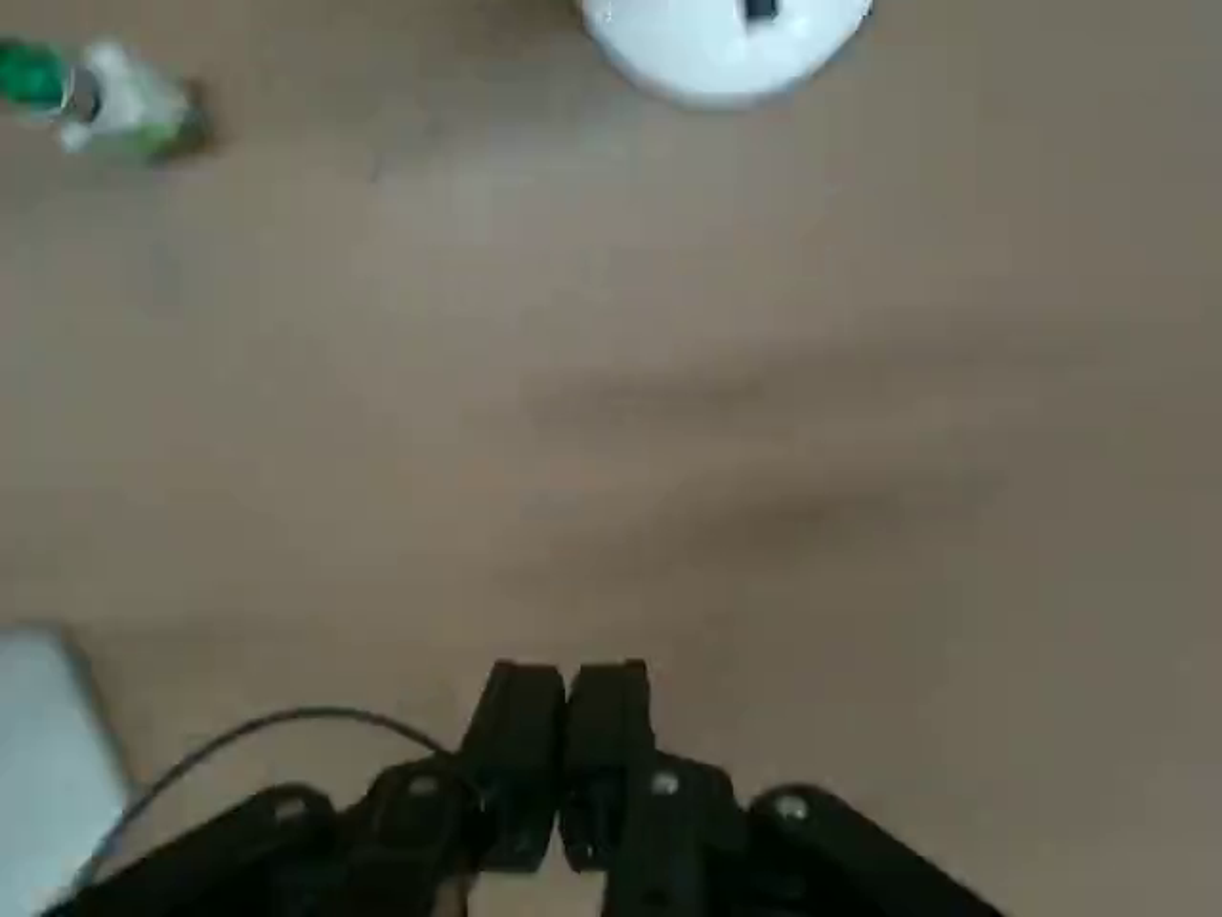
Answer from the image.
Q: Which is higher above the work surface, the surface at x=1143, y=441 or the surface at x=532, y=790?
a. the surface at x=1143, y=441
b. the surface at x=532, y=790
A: b
